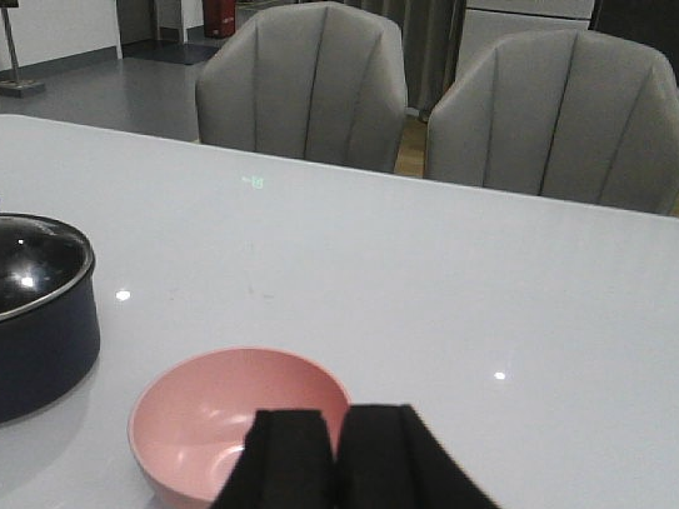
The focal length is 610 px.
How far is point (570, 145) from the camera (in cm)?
125.3
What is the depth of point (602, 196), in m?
1.230
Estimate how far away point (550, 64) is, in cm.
124.6
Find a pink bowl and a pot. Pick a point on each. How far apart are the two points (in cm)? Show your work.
Pink bowl: pixel (191, 419), depth ≈ 40.7 cm
Pot: pixel (11, 324), depth ≈ 39.6 cm
Difference in the image plane ≈ 12.9 cm
Depth difference = 40.7 − 39.6 = 1.1 cm
Total distance = √(difference in the image plane² + depth difference²) = √(12.9² + 1.1²) = 12.9 cm
